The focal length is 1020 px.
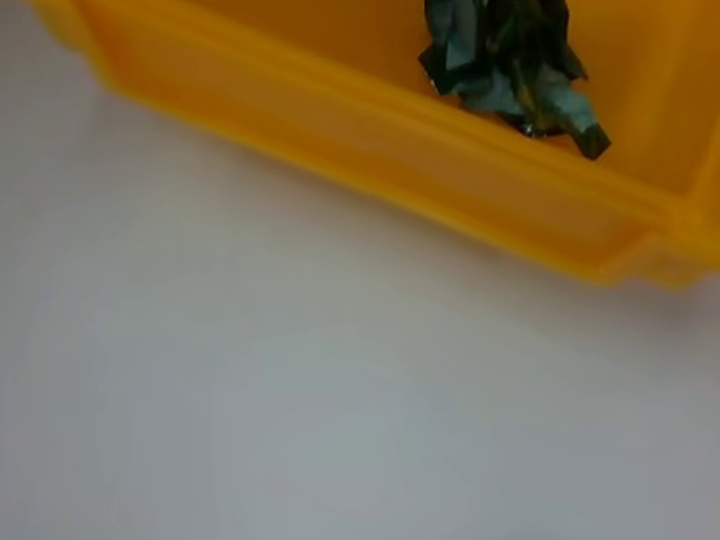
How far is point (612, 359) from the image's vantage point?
222mm

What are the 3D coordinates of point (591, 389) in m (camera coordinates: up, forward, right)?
(-0.026, 0.220, 0.050)

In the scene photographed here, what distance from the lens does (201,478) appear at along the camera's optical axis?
0.21 metres

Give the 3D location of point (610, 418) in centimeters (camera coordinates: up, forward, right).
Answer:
(-3.2, 21.8, 5.3)

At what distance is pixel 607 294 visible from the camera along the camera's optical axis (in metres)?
0.23

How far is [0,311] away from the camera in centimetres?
22.3

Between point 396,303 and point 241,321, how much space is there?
0.03m

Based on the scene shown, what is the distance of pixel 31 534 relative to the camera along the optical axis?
20.9 centimetres

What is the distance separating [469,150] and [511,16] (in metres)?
0.04

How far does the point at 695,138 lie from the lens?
0.20 m

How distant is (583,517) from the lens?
0.21 meters

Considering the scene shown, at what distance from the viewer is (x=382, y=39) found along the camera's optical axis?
0.24m

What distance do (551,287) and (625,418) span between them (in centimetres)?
3.2

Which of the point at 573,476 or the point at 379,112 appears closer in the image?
the point at 379,112

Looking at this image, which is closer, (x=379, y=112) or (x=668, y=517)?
(x=379, y=112)

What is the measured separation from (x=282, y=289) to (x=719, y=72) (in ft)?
0.33

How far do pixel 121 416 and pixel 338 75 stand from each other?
8.9 centimetres

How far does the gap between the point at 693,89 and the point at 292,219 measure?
0.09 m

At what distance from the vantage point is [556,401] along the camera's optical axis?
0.22 meters

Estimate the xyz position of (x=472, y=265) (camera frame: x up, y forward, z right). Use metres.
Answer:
(0.001, 0.228, 0.025)
